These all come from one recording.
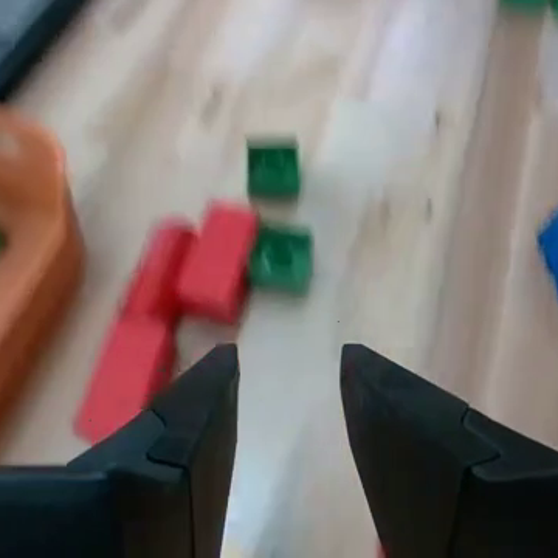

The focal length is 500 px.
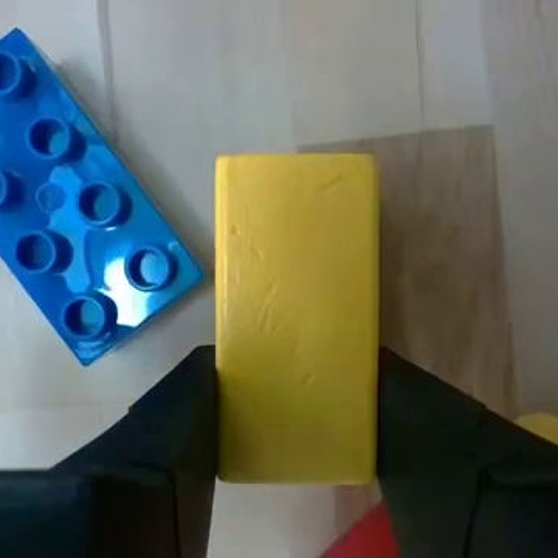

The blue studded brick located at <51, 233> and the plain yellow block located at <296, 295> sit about 50 mm from each other.
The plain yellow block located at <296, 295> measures 28 mm across.
